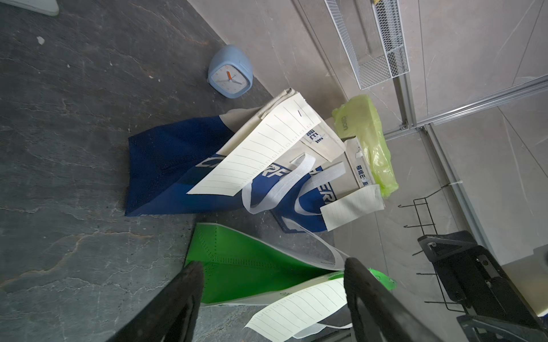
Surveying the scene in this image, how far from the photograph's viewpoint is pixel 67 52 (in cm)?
26.0

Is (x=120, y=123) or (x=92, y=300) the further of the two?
(x=120, y=123)

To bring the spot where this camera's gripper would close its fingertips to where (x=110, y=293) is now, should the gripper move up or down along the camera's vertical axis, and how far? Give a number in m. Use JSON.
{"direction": "down", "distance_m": 0.099}

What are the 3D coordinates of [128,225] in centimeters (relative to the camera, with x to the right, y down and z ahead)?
(-20.1, 8.0, 26.5)

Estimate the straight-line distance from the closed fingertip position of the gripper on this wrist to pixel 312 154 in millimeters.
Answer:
220

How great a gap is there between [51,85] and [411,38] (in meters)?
0.809

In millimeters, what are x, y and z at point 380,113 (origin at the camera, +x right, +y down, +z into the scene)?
(464, -205, 834)

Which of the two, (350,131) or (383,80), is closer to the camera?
(350,131)

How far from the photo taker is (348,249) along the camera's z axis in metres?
0.856

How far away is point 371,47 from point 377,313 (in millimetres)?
711

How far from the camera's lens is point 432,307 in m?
0.635

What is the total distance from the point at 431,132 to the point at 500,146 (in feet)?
0.676

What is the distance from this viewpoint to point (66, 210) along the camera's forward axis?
8.75 inches

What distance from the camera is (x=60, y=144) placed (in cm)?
23.2

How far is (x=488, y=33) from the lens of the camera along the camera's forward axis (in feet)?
1.811

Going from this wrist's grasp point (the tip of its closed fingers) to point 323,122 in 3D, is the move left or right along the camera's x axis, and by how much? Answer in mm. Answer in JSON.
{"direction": "right", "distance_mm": 62}

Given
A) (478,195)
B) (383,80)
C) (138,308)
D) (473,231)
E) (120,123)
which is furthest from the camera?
(478,195)

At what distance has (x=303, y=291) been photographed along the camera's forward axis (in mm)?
208

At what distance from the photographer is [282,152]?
22.9cm

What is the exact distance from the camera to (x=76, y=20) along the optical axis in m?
0.278

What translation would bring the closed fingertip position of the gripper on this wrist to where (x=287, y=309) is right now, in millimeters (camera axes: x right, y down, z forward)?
(16, 102, 118)

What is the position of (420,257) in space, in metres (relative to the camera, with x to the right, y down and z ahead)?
(0.540, 0.322, 0.703)

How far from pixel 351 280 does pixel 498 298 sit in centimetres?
29.0

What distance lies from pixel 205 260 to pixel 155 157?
0.522 ft

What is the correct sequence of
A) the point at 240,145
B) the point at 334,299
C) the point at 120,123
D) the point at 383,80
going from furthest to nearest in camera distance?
the point at 383,80
the point at 120,123
the point at 334,299
the point at 240,145

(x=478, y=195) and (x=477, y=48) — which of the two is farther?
(x=478, y=195)

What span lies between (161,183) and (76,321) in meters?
0.159
